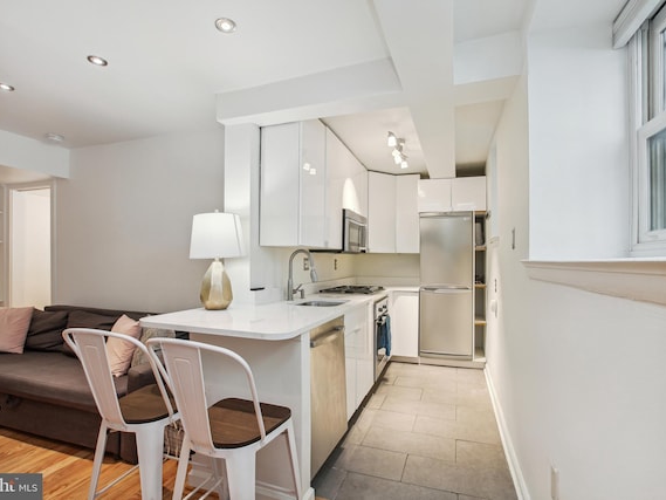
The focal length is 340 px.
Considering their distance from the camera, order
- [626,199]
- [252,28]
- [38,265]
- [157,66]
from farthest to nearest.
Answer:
1. [38,265]
2. [157,66]
3. [252,28]
4. [626,199]

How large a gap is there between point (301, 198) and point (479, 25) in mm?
1421

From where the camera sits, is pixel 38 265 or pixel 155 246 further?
pixel 38 265

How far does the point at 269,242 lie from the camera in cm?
248

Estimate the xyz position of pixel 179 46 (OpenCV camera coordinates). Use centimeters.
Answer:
(-82, -109, 182)

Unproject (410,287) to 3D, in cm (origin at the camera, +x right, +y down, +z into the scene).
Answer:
(105, 51, 460)

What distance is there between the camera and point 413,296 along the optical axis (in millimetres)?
4112

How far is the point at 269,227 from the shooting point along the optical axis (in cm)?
248

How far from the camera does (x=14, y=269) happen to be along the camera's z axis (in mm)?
4065

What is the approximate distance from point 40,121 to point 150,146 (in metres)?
0.82

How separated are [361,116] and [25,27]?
1.99 m

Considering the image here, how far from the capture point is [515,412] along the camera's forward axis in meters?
1.98

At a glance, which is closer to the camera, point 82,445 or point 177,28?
point 177,28

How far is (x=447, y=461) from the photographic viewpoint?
2.10 meters

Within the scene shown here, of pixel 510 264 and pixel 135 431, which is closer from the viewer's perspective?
pixel 135 431

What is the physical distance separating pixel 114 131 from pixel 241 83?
164 cm

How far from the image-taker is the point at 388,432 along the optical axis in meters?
2.46

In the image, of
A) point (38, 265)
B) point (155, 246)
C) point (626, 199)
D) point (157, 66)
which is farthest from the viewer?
point (38, 265)

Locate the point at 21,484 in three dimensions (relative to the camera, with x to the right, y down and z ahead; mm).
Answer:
(-1407, 1058, 1547)

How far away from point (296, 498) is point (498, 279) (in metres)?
2.20

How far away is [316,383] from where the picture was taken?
6.00 feet

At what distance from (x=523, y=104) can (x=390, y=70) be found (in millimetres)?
748

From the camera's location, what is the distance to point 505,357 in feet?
7.90
